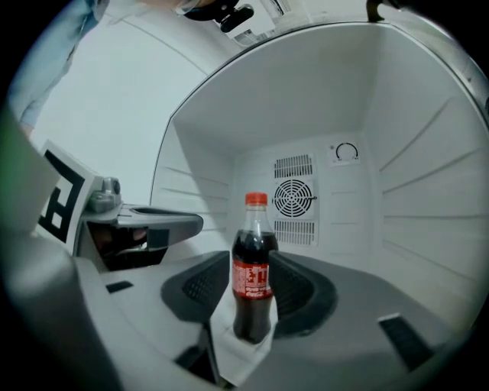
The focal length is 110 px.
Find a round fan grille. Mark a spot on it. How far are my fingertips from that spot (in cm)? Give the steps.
Where the fingertips would meet: at (238, 248), depth ≈ 10.7 cm
Round fan grille: at (293, 198), depth ≈ 23.6 cm
Ahead = object depth - fingertip depth = 23.6 - 10.7 = 12.9 cm
Right of the fingertips ≈ 10.7 cm
Down from the fingertips ≈ -4.2 cm
Total distance = sqrt(ahead^2 + right^2 + down^2) = sqrt(12.9^2 + 10.7^2 + (-4.2)^2) = 17.3 cm
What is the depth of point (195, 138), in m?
0.24
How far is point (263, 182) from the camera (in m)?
0.29
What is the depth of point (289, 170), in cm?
25.4
